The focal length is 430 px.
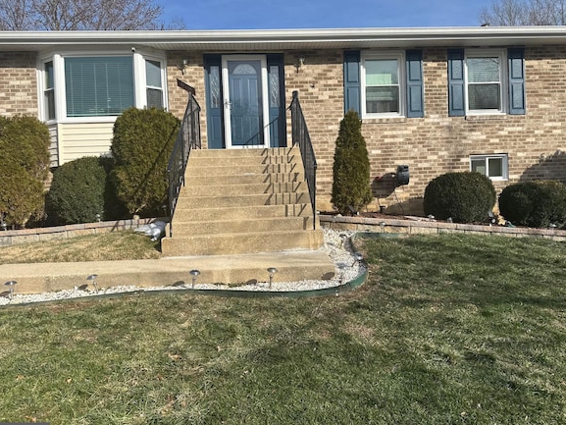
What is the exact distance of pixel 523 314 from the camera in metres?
3.64

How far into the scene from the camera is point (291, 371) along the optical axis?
2763 millimetres

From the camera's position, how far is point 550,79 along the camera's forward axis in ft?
31.8

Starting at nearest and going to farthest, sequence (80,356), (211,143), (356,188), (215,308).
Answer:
(80,356), (215,308), (356,188), (211,143)

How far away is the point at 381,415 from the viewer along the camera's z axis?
2324 mm

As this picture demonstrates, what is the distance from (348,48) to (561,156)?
5.37 meters

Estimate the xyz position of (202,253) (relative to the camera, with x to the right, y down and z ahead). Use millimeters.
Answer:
(-1037, 531, 5590)

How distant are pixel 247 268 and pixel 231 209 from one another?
5.55 feet

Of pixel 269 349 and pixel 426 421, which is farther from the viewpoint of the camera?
pixel 269 349

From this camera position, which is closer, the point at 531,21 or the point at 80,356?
the point at 80,356

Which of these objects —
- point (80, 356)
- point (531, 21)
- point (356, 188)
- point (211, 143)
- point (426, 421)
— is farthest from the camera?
point (531, 21)

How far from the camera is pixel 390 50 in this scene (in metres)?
9.58

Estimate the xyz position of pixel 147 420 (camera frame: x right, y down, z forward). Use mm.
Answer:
(-719, 1104, 2306)

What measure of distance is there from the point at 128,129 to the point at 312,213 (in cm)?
373

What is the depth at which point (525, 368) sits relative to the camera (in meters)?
2.80

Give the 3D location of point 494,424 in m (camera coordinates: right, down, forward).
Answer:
(1.11, 1.11, 2.26)

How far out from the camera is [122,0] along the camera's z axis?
19.5 m

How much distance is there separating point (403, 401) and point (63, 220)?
7579 mm

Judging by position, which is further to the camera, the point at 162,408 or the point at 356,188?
the point at 356,188

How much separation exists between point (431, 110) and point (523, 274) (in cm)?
580

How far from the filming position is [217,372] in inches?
109

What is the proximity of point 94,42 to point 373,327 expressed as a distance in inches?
327

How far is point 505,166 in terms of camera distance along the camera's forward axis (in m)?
9.72
